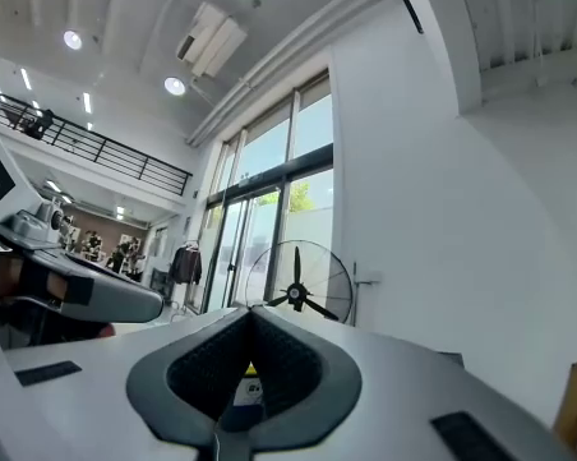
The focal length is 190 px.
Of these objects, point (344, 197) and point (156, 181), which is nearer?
point (344, 197)

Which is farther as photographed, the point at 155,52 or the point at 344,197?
the point at 155,52

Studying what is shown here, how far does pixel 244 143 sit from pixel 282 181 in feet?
6.749

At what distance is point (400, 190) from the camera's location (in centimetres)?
137.0

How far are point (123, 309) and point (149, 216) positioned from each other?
643.0 centimetres

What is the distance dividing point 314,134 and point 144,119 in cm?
451.1

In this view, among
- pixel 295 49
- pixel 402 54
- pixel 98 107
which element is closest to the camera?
pixel 402 54

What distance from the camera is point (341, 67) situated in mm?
2078

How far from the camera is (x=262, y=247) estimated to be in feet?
8.950

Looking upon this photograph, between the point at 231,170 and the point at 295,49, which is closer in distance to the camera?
the point at 295,49

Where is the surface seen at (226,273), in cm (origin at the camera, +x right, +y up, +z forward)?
(-101.7, -74.4, 309.4)

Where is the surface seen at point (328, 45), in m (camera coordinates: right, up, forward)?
(0.795, 2.986, 2.367)

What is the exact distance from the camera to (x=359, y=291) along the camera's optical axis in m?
1.398

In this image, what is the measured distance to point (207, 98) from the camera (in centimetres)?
365.8

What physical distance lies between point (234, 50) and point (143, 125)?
3034mm

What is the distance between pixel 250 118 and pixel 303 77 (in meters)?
1.589

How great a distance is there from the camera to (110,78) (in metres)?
2.649

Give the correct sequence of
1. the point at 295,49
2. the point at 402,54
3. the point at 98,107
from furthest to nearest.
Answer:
the point at 98,107, the point at 295,49, the point at 402,54

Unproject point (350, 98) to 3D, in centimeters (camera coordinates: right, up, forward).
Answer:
(74.6, 144.7, 187.3)

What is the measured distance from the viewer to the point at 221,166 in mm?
4597

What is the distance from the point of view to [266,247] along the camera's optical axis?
267.2 cm

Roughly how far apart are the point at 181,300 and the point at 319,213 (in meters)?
3.435

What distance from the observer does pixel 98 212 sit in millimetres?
4056
